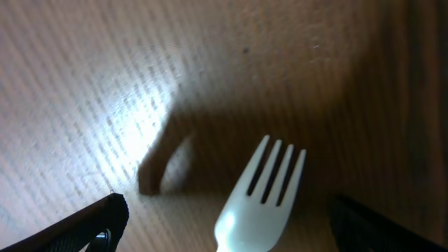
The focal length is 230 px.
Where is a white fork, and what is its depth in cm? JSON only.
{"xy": [250, 222], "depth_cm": 9.1}
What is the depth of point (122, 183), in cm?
10.4
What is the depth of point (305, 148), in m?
0.090
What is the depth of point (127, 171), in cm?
10.2
